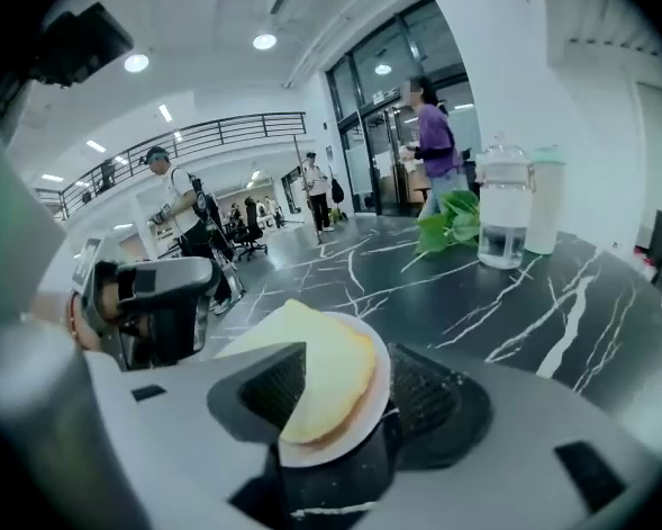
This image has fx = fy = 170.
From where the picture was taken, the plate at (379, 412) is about 90mm away.
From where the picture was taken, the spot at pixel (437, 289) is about 204mm away.
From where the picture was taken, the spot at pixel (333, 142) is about 3792mm away.
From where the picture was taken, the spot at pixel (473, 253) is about 258mm away.
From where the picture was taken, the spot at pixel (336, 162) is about 4005mm away.
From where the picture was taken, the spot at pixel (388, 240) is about 427mm away.
